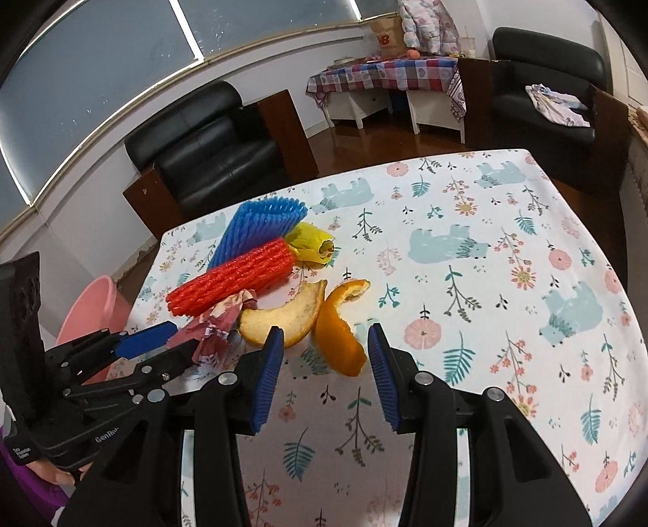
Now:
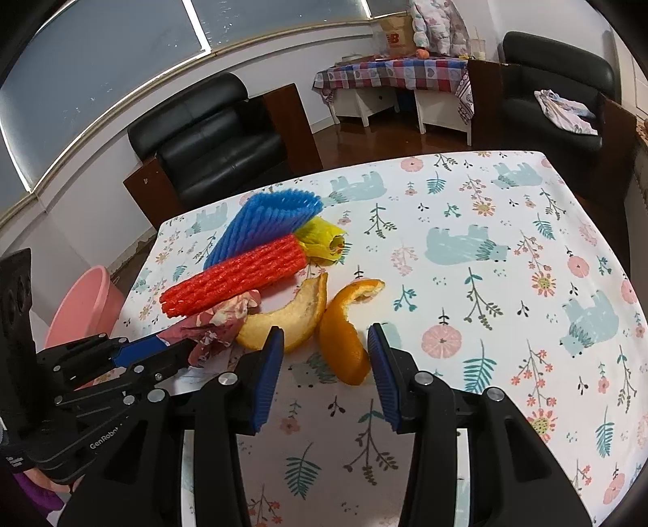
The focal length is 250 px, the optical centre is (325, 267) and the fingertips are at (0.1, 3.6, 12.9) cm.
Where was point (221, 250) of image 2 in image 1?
[220, 256]
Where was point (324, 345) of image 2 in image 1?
[319, 340]
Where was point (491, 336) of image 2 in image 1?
[470, 328]
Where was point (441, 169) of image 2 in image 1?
[426, 172]
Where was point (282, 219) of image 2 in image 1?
[269, 223]
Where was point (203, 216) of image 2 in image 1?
[203, 226]
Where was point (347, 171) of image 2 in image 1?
[337, 178]
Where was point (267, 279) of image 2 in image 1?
[259, 278]
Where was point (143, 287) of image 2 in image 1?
[149, 294]
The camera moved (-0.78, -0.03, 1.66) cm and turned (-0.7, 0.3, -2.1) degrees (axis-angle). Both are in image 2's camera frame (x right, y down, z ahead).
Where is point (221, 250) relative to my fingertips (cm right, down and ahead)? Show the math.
In image 1: (220, 256)
Lens distortion: small
Corrected for the turn = (220, 256) rotated by (0.7, -0.3, 2.1) degrees = (219, 249)
Shift in x = 219 - 221 = -2 px, too small to triangulate
Depth ≈ 15.1 cm
Right of the camera ≈ -6.7 cm
Down from the camera ≈ -1.1 cm
From the fingertips = (right, down, depth) - fingertips = (-6.7, -1.1, 15.1) - (0.1, 3.6, 12.9) = (-6.8, -4.7, 2.2) cm
Between the fingers? no
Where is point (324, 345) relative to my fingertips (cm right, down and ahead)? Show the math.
In image 1: (319, 340)
Lens distortion: small
Corrected for the turn = (319, 340) rotated by (0.7, -0.3, 2.1) degrees = (315, 336)
Shift in x = 315 - 324 = -9 px, too small to triangulate
Depth ≈ 13.0 cm
Right of the camera ≈ -0.1 cm
Down from the camera ≈ 4.2 cm
From the fingertips = (right, down, depth) - fingertips = (-0.1, 4.2, 13.0) - (0.1, 3.6, 12.9) = (-0.2, 0.6, 0.1) cm
Between the fingers? yes
